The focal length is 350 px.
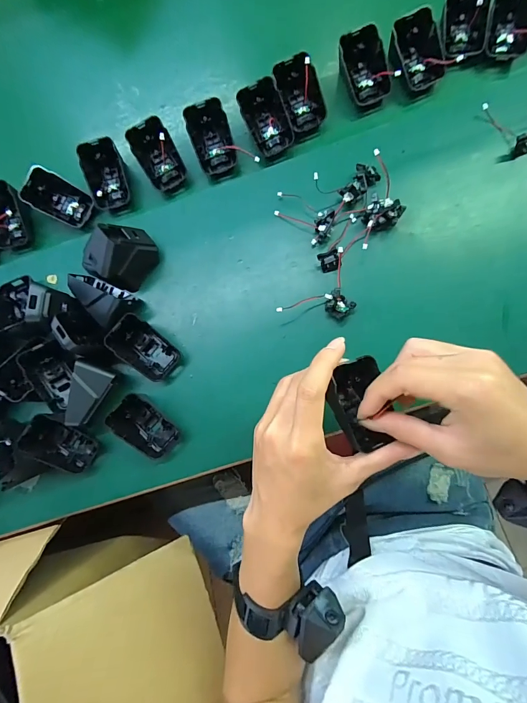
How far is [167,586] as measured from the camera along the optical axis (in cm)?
39.7

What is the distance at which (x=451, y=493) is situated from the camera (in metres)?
0.437

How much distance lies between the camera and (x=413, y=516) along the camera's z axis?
0.427 meters

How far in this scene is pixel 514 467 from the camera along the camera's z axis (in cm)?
21.9

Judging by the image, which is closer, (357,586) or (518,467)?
(518,467)

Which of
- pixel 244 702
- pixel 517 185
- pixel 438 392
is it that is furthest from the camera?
pixel 517 185

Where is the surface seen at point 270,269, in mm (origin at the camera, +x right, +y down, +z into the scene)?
(8, -89, 379)

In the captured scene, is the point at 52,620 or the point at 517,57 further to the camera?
the point at 517,57

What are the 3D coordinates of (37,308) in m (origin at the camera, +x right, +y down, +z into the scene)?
(-0.215, -0.041, 0.331)

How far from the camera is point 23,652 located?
0.985ft

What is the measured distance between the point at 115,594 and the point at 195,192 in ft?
1.474

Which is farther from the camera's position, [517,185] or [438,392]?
[517,185]

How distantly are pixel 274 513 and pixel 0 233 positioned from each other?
42.8cm

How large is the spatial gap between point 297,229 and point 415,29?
0.775 ft

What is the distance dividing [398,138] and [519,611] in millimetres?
457

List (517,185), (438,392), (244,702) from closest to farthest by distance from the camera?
(438,392)
(244,702)
(517,185)

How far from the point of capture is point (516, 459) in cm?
21.7

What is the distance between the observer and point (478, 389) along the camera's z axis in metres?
0.201

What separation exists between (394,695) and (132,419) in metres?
0.326

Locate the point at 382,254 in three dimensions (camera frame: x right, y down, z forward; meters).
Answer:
(0.127, -0.103, 0.371)

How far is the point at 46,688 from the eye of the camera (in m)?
0.306

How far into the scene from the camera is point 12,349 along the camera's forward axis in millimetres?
380

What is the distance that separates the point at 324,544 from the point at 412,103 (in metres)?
0.528
